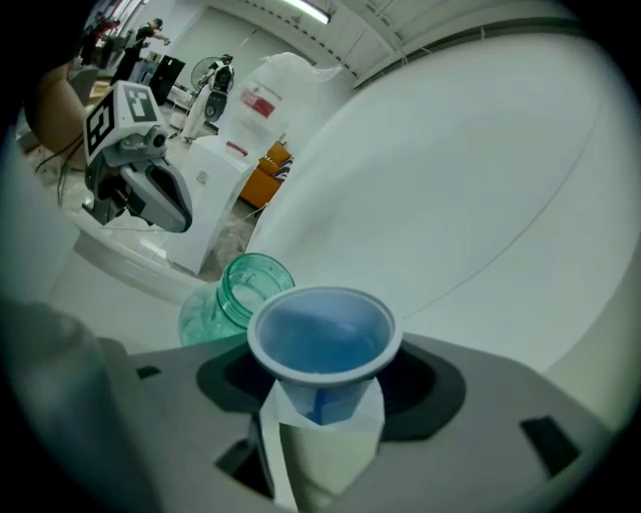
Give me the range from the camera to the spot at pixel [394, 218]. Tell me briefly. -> About 8 inches.
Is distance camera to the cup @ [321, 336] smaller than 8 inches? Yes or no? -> yes
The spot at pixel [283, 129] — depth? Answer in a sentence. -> It's about 22 inches away.
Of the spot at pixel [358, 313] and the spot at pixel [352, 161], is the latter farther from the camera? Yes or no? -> yes
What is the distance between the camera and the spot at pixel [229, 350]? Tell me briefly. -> 2 inches.
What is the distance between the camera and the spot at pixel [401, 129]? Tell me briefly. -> 11 inches from the camera.
